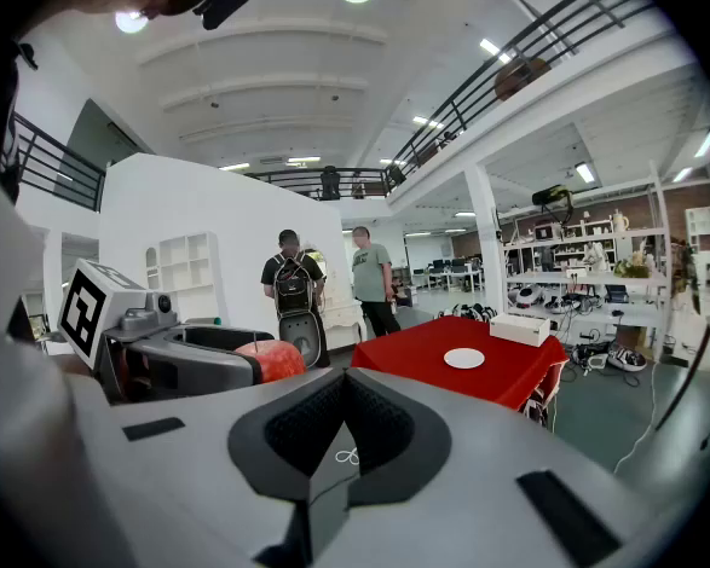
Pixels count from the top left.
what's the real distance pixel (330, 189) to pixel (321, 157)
Somewhere around 335.6 centimetres.
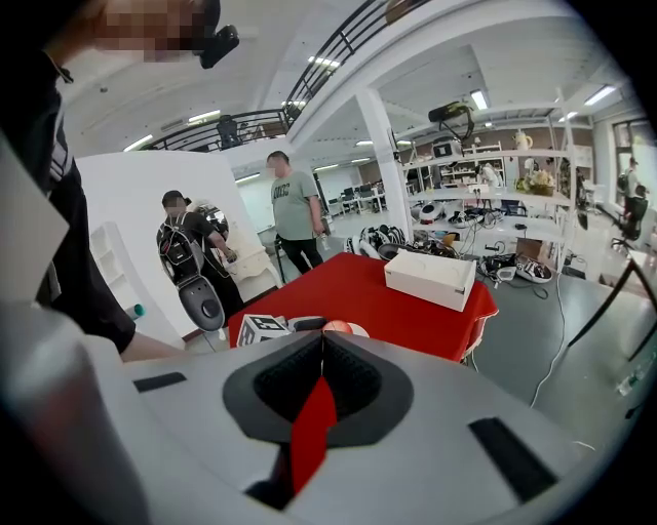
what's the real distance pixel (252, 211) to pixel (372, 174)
Somewhere around 513.6 centimetres.
